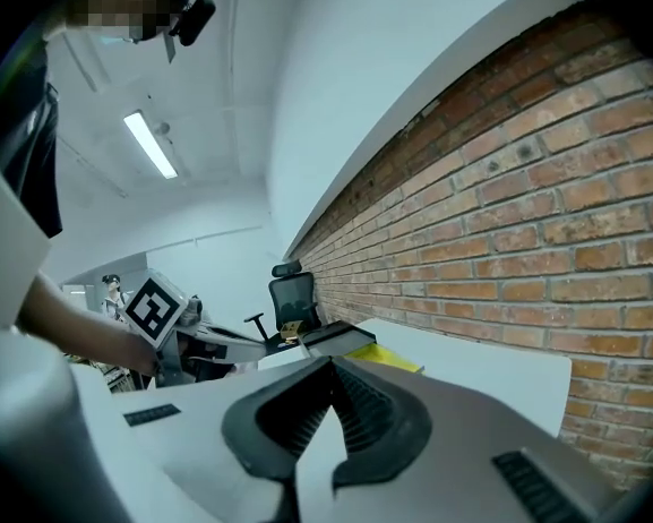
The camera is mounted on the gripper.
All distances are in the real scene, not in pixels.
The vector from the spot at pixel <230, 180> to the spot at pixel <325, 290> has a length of 291.5 cm.
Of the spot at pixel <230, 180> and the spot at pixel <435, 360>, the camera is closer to the spot at pixel <435, 360>.
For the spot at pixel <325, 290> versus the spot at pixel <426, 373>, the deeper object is the spot at pixel <325, 290>.
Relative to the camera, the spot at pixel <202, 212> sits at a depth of 267.1 cm.
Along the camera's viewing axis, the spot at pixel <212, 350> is 17.3 cm out.
